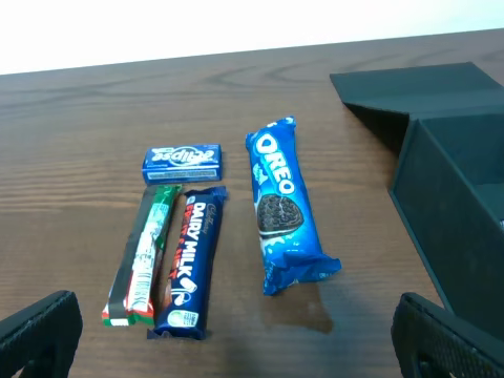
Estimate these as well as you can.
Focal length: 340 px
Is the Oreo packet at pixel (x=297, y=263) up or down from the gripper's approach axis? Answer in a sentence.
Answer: In the gripper's frame, pointing straight at the Oreo packet at pixel (x=297, y=263) requires the gripper to move down.
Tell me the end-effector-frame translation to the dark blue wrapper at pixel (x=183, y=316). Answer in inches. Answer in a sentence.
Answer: The fingertips will meet the dark blue wrapper at pixel (x=183, y=316) after a gripper-frame move of 1.3 in to the left, 4.0 in down and 3.7 in forward.
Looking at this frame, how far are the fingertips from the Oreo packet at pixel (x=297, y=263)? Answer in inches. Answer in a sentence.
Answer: The distance separating the Oreo packet at pixel (x=297, y=263) from the fingertips is 5.6 in.
